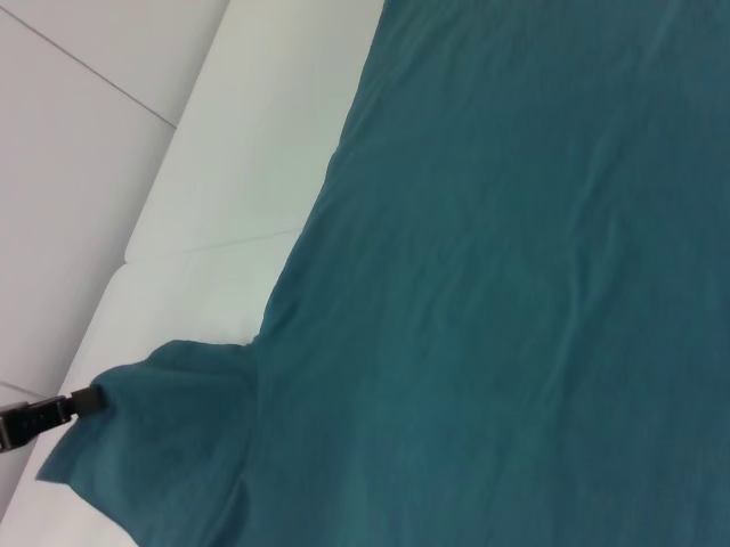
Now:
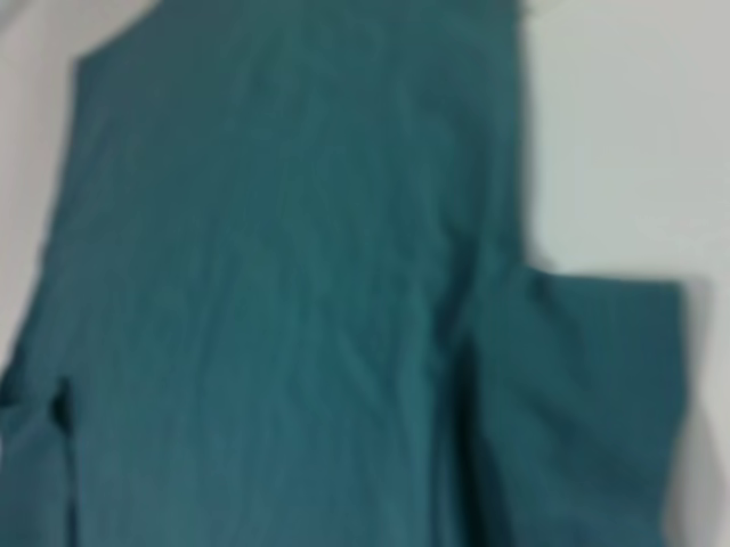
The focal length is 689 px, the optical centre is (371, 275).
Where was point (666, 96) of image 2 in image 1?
out of view
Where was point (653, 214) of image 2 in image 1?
out of view
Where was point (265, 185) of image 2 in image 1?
[708, 162]
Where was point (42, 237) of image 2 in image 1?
[336, 142]
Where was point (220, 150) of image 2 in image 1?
[627, 97]
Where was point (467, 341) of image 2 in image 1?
out of view
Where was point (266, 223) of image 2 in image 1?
[706, 217]
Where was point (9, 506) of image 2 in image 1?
[262, 439]
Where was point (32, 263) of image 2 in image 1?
[319, 168]
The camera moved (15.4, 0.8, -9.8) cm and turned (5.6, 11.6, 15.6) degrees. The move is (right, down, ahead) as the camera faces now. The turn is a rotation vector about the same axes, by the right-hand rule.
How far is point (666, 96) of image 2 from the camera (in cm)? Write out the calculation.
In image 1: out of view, so can't triangulate
Depth ≈ 30.7 cm
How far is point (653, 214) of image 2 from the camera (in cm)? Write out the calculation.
In image 1: out of view, so can't triangulate
Depth ≈ 29.2 cm
